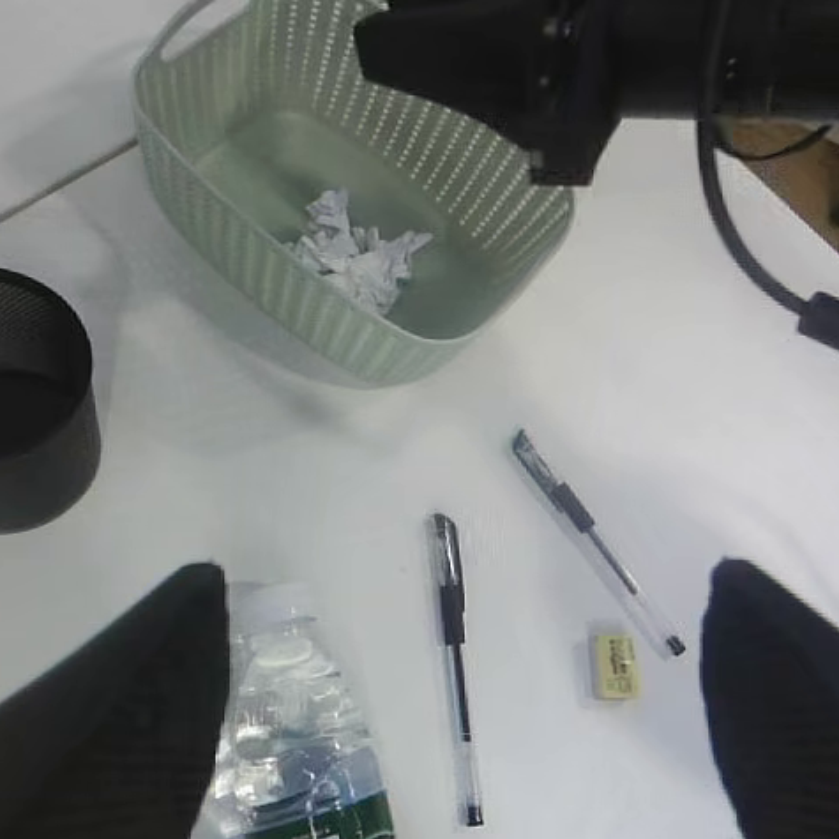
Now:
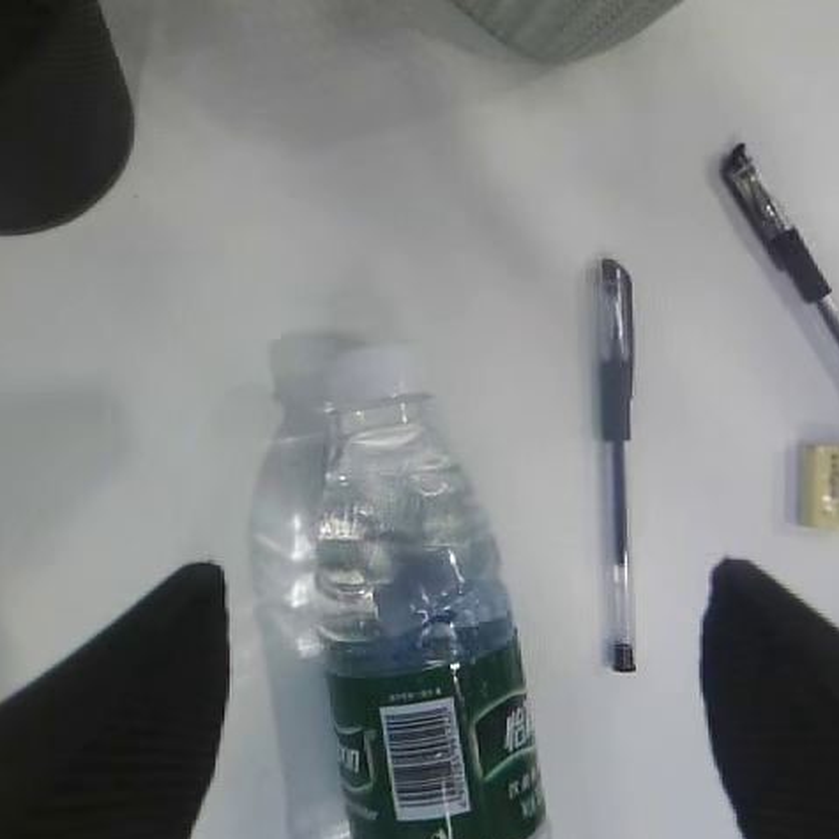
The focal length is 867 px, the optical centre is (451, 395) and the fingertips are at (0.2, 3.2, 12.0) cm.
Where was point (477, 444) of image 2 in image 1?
[351, 656]
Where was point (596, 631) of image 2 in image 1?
[450, 796]
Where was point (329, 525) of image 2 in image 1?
[243, 723]
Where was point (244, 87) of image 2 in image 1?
[180, 418]
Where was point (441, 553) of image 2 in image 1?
[328, 742]
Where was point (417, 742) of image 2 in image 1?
out of view
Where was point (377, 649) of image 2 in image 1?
[281, 806]
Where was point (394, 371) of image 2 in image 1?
[287, 603]
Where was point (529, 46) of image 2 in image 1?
[373, 378]
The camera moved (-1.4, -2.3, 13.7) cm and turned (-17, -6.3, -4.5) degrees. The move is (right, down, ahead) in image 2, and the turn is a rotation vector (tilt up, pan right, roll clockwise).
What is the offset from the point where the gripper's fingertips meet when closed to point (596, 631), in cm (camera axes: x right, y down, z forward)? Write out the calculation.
Match in image 1: (450, 796)
Lens distortion: small
With the camera's turn undone = (450, 796) rotated by (17, 6.3, 4.5) degrees = (523, 517)
Parallax in y = 517 − 631 = -114 px
Pixels from centre = 517 − 395 = 122 px
Depth = (focal length × move down − pixels from centre × move ahead) ÷ parallax = (867 × (-2.3) − 122 × 13.7) ÷ (-114) = (-1994.1 − 1671.4) ÷ (-114) = -3665.5 ÷ (-114) = 32.2 cm
Right of the camera = (x − centre x) × depth ÷ focal length = (596 − 451) × 32.2 ÷ 867 = 5.4 cm
Down from the camera = (y − centre y) × depth ÷ focal length = (631 − 395) × 32.2 ÷ 867 = 8.8 cm
From the fingertips = (right, down, depth) − fingertips = (5.4, 8.8, 32.2) − (0.2, 3.2, 12.0) = (5.2, 5.6, 20.2) cm
If I closed now, would that point be between the fingertips? no
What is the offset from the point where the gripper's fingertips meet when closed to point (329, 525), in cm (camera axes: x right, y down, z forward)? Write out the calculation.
Match in image 1: (243, 723)
Lens distortion: small
With the camera's turn undone = (243, 723) rotated by (17, 6.3, 4.5) degrees = (338, 436)
Parallax in y = 436 − 525 = -89 px
Pixels from centre = 436 − 395 = 41 px
Depth = (focal length × move down − pixels from centre × move ahead) ÷ parallax = (867 × (-2.3) − 41 × 13.7) ÷ (-89) = (-1994.1 − 561.7) ÷ (-89) = -2555.8 ÷ (-89) = 28.7 cm
Right of the camera = (x − centre x) × depth ÷ focal length = (329 − 451) × 28.7 ÷ 867 = -4.0 cm
Down from the camera = (y − centre y) × depth ÷ focal length = (525 − 395) × 28.7 ÷ 867 = 4.3 cm
From the fingertips = (right, down, depth) − fingertips = (-4.0, 4.3, 28.7) − (0.2, 3.2, 12.0) = (-4.2, 1.1, 16.7) cm
If I closed now, would that point be between the fingertips? no
